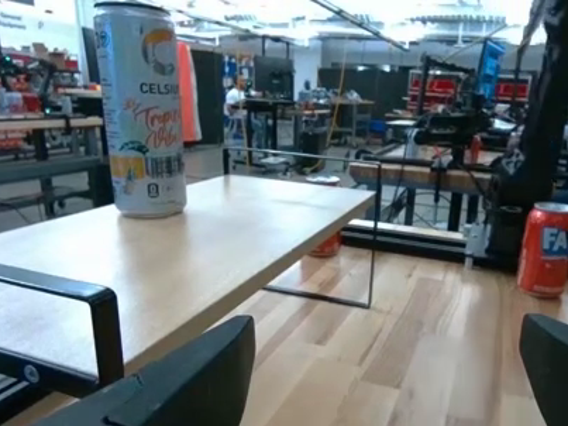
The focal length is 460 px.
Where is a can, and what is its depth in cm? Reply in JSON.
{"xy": [144, 105], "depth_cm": 33.4}
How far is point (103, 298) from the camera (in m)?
0.155
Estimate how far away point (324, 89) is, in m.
4.171
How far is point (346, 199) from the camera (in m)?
0.489
